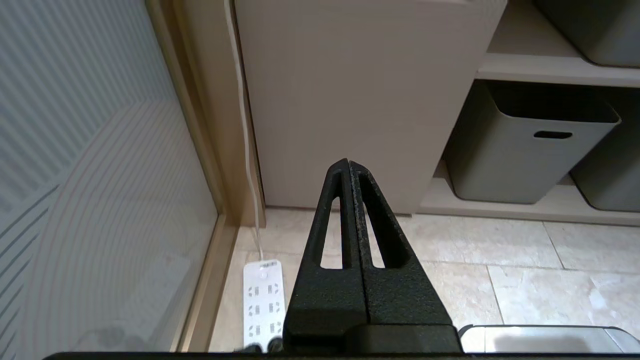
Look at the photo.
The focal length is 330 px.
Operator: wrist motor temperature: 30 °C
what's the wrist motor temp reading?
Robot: The wrist motor temperature reads 30 °C.
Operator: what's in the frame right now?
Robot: A black gripper points toward a pale cabinet panel and light tiled floor, with a white power strip on the floor, a ribbed translucent panel on the left and storage bins on shelves at right.
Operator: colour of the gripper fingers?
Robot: The gripper fingers are black.
Operator: Quick one: depth of the power strip seen at 262,297 (m)? A rough figure will do.
Robot: 0.70 metres from the camera.
Operator: What's the depth to the spot at 16,173 (m)? A rough figure will do.
Robot: Depth: 0.26 metres.
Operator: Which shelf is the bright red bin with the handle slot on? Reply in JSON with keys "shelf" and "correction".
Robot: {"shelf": "bottom", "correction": "the bin with the handle slot is grey, not bright red"}
